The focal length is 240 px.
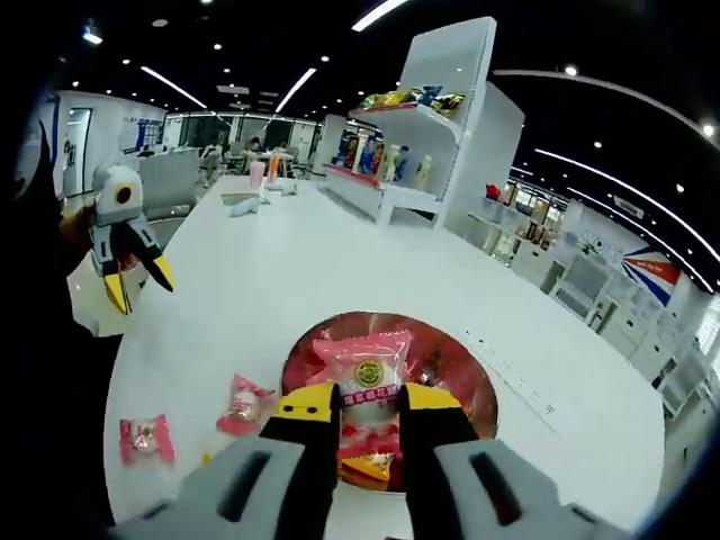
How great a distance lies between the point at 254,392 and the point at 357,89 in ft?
19.384

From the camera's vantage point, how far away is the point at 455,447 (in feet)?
0.171

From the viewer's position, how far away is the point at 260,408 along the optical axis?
19.3 cm

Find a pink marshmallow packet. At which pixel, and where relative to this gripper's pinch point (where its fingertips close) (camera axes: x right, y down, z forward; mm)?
(367, 378), offset (-13, -3, -21)

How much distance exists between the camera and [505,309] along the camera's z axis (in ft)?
1.823

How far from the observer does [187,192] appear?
4.997 ft

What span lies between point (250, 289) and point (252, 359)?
6.38 inches

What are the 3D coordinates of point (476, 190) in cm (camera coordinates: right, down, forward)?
(133.8, -101.5, 267.1)

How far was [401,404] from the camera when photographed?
96 millimetres

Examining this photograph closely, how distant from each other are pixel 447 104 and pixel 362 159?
518 millimetres

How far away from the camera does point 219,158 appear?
4.249m

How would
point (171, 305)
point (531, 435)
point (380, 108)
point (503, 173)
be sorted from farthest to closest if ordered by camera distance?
point (503, 173), point (380, 108), point (171, 305), point (531, 435)

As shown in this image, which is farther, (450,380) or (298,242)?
(298,242)

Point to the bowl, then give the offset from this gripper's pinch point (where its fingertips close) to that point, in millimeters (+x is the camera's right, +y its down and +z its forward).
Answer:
(473, 395), offset (91, 69, 71)

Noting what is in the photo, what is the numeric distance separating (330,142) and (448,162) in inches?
282.89

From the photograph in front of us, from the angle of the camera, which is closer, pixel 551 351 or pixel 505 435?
pixel 505 435

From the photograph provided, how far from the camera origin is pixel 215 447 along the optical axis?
146 mm

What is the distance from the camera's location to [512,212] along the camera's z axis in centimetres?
215.1

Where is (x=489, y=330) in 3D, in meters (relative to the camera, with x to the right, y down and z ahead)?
(0.256, 0.127, 0.454)
